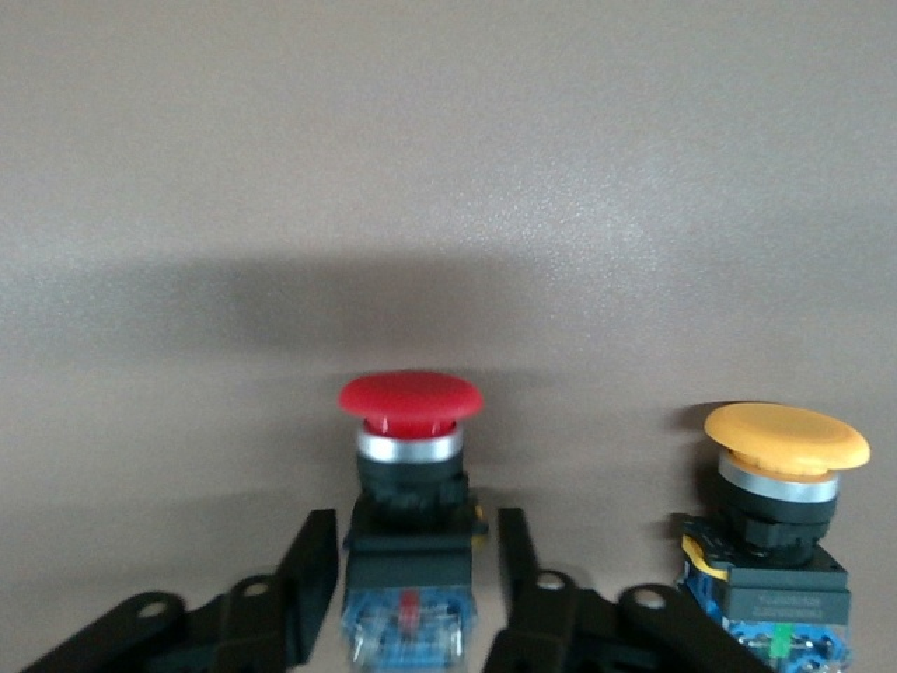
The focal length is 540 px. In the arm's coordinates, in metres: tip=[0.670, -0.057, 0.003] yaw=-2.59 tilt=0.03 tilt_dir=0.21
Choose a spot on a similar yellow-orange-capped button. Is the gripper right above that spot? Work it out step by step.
Similar yellow-orange-capped button: pixel (782, 512)
Spot straight below the gripper: (416, 536)
Gap right in the picture ≈ 0.097 m
Gap up in the picture ≈ 0.017 m
Picture right, in the arm's axes = (cos(yaw), sin(yaw)) = (cos(-2.59), sin(-2.59)) = (-0.852, -0.524)
Picture up, in the arm's axes = (-sin(yaw), cos(yaw)) = (0.524, -0.852)
Move = gap right × picture right + gap up × picture up = 0.097 × (-0.852, -0.524) + 0.017 × (0.524, -0.852) = (-0.074, -0.065) m
New position = tip + move = (0.670, -0.057) + (-0.074, -0.065) = (0.596, -0.122) m
Distance to move = √((-0.074)² + (-0.065)²) = 0.098 m
Lined up (within 0.02 m)? 0.098 ≥ 0.02, so no
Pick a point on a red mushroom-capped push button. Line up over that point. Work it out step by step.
Red mushroom-capped push button: pixel (411, 484)
Spot straight below the gripper: (416, 536)
Gap right in the picture ≈ 0.002 m
Gap up in the picture ≈ 0.026 m
Picture right, in the arm's axes = (cos(yaw), sin(yaw)) = (cos(-2.59), sin(-2.59)) = (-0.852, -0.524)
Picture up, in the arm's axes = (-sin(yaw), cos(yaw)) = (0.524, -0.852)
Move = gap right × picture right + gap up × picture up = 0.002 × (-0.852, -0.524) + 0.026 × (0.524, -0.852) = (0.012, -0.023) m
New position = tip + move = (0.670, -0.057) + (0.012, -0.023) = (0.682, -0.080) m
Distance to move = √(0.012² + (-0.023)²) = 0.026 m
Lined up already (within 0.02 m)? 0.026 ≥ 0.02, so no
